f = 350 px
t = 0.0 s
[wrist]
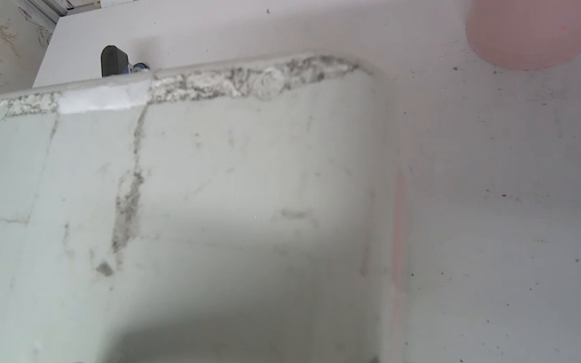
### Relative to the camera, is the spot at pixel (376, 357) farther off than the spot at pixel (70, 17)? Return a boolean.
false

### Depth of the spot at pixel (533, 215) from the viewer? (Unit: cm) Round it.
29

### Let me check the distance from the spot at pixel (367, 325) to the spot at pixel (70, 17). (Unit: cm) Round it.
72

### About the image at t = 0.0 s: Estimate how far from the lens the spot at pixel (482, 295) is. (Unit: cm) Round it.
28

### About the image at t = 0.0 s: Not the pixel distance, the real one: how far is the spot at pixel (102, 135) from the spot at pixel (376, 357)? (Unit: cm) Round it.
11

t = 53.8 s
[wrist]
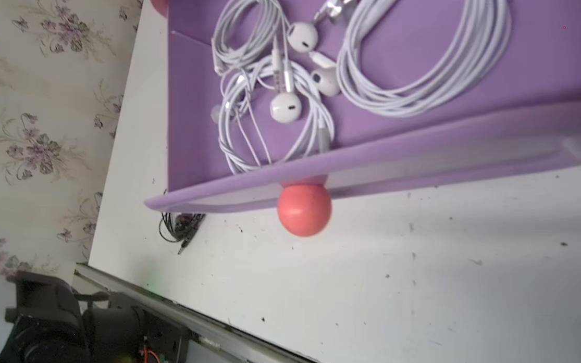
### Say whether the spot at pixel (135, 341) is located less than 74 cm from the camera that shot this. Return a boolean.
true

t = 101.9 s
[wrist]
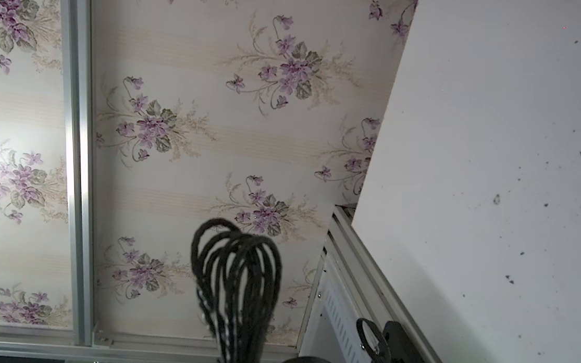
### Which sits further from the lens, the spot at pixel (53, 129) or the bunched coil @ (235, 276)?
spot at pixel (53, 129)

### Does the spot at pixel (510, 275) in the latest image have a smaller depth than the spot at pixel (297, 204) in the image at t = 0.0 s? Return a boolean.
false

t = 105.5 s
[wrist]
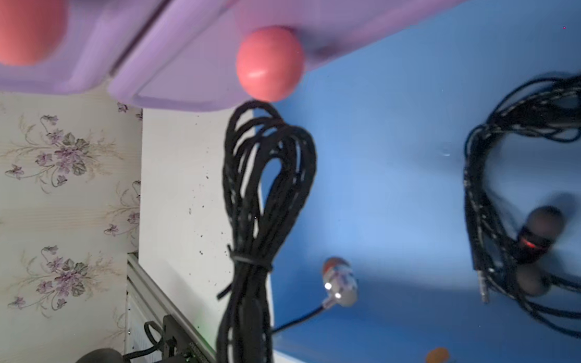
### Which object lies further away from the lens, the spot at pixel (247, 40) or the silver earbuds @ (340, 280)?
silver earbuds @ (340, 280)

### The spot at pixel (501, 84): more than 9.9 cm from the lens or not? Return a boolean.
true

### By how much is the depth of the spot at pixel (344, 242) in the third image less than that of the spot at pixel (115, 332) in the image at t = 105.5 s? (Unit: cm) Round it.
13

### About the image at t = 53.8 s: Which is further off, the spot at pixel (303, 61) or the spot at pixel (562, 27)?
spot at pixel (303, 61)

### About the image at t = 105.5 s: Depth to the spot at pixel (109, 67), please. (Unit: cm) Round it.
12

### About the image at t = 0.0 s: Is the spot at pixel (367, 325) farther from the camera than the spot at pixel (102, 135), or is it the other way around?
spot at pixel (102, 135)

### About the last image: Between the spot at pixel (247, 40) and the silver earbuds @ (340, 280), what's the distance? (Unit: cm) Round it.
16

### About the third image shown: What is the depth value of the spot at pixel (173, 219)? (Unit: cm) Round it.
53

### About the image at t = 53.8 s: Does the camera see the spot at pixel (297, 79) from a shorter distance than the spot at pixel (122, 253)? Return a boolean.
true

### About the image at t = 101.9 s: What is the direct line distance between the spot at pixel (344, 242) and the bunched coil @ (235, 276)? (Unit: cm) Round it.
43

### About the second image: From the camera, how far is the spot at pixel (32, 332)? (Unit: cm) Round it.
28

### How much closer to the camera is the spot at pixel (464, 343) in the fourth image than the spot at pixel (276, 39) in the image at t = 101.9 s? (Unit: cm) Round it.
28

